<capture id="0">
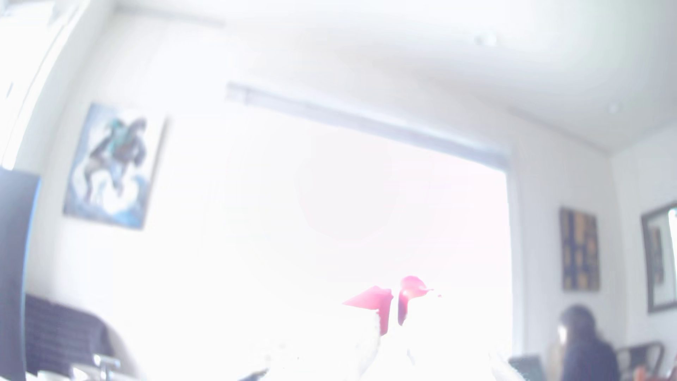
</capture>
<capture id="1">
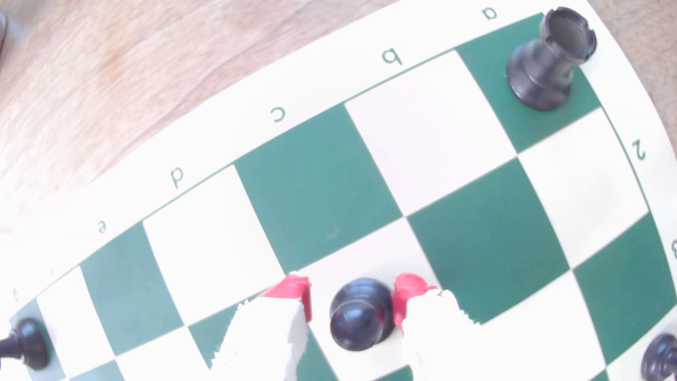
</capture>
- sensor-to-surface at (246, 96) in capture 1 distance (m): 0.13
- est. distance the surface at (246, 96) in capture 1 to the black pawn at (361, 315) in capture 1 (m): 0.07
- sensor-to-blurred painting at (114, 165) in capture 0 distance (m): 1.44
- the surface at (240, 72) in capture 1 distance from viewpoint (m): 0.13
